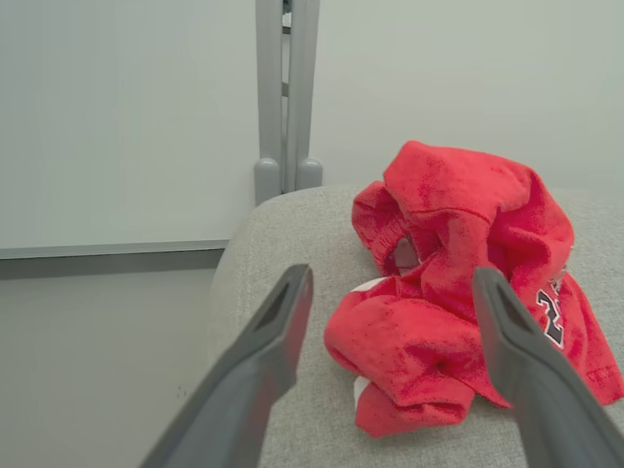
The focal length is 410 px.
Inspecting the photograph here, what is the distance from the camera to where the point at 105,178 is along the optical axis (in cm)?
65.5

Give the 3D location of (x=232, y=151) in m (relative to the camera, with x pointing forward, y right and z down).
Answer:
(0.657, -0.121, -0.127)

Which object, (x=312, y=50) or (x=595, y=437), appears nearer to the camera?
(x=595, y=437)

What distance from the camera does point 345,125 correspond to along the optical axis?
0.651 meters

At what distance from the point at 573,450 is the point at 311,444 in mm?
158

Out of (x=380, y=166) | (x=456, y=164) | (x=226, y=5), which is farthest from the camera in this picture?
(x=380, y=166)

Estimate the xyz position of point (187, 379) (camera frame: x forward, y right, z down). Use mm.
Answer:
(603, -175, 209)

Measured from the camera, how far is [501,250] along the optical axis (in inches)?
7.15

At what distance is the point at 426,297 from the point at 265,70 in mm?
498

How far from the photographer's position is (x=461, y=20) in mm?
573

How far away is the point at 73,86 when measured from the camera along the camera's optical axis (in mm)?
574

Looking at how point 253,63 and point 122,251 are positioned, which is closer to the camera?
point 253,63

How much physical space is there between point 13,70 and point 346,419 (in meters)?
0.604

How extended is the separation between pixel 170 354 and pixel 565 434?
64.8 centimetres

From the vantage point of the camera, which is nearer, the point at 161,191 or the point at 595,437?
the point at 595,437

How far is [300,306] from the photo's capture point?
98 mm

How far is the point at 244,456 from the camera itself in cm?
7.0

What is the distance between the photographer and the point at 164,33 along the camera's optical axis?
0.550 m

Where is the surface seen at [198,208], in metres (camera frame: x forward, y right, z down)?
(0.707, -0.184, -0.041)

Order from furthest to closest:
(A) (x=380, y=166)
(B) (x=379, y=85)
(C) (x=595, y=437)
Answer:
(A) (x=380, y=166), (B) (x=379, y=85), (C) (x=595, y=437)

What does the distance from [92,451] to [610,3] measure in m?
0.978

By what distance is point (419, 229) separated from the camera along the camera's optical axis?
0.655 feet

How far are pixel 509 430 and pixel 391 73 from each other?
54.9cm
